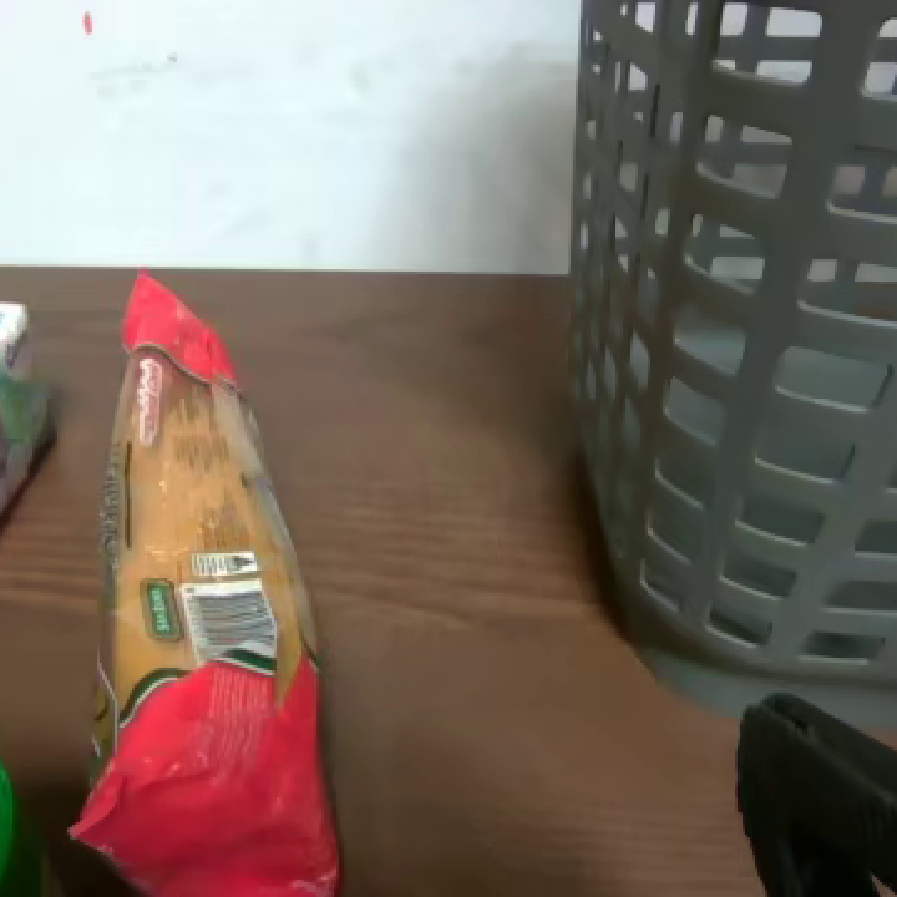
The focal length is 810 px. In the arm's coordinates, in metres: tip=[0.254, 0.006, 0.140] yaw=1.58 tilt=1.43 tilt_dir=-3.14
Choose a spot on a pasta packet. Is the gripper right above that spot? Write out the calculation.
Pasta packet: at (193, 651)
Spot straight below the gripper: below the image
Offset right in the image: about -0.042 m
Offset up in the image: about 0.103 m
Image right, in the arm's axes = (cos(yaw), sin(yaw)) = (cos(1.58), sin(1.58)) = (-0.009, 1.000)
Image up, in the arm's axes = (-sin(yaw), cos(yaw)) = (-1.000, -0.009)
Move = offset right * image right + offset up * image up = -0.042 * (-0.009, 1.000) + 0.103 * (-1.000, -0.009) = (-0.103, -0.043) m
Target = tip + move = (0.254, 0.006) + (-0.103, -0.043) = (0.151, -0.037) m
Distance to move = sqrt((-0.103)^2 + (-0.043)^2) = 0.112 m
Lined up (within 0.02 m)? 0.112 >= 0.02, so no
